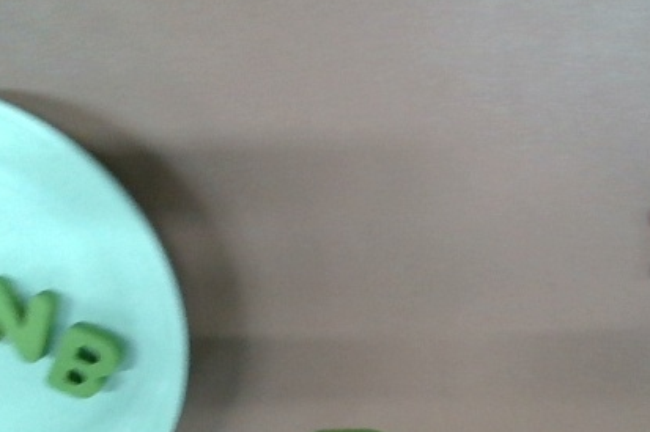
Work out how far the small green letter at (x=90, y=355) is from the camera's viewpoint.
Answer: 262 millimeters
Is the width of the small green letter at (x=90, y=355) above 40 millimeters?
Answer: no
